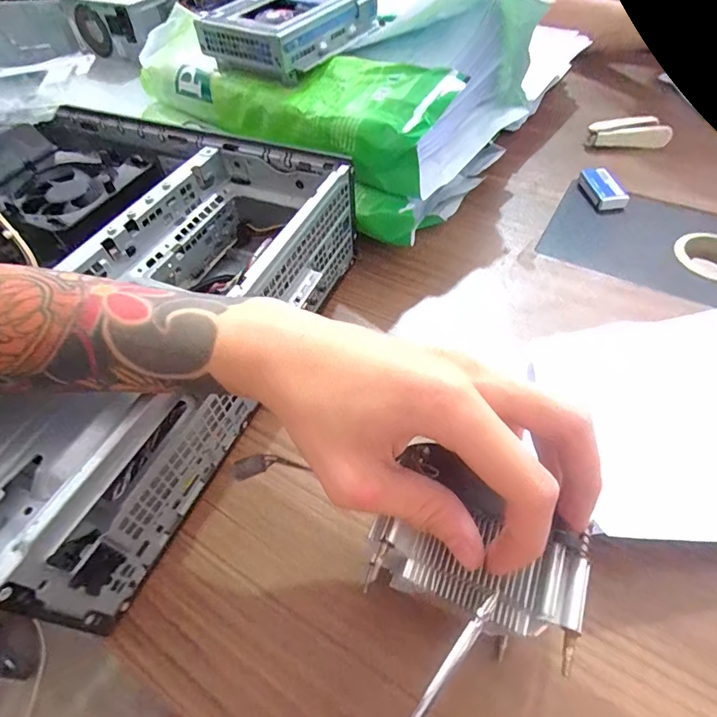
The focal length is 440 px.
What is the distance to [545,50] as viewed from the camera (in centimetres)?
65.6

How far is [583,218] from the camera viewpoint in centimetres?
46.6

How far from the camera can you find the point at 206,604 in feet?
0.823

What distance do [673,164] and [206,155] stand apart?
54.6 centimetres

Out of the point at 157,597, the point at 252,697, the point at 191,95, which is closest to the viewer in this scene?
the point at 252,697

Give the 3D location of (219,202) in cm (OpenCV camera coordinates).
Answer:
(-12.3, -13.9, 38.8)

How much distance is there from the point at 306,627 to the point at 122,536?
4.29 inches

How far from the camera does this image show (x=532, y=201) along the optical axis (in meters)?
0.489

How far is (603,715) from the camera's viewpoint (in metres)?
0.214

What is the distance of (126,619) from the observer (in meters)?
0.246

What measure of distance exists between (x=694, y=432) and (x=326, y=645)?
263 mm

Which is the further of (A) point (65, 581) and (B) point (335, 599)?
(B) point (335, 599)

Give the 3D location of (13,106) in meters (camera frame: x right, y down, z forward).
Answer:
(-0.343, -0.250, 0.434)

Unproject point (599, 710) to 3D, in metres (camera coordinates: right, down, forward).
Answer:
(0.117, 0.171, 0.215)

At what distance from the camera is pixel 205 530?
0.895ft

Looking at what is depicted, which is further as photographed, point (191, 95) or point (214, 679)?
point (191, 95)

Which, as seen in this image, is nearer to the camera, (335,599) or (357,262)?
(335,599)

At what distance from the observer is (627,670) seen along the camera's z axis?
0.224 metres

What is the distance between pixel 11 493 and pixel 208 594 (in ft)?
0.379

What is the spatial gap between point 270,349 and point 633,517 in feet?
0.697

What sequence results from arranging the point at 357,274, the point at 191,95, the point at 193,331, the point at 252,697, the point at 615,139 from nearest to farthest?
the point at 193,331 → the point at 252,697 → the point at 357,274 → the point at 191,95 → the point at 615,139

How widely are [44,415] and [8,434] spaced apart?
0.061 ft

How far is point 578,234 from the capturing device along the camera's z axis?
45.1 centimetres
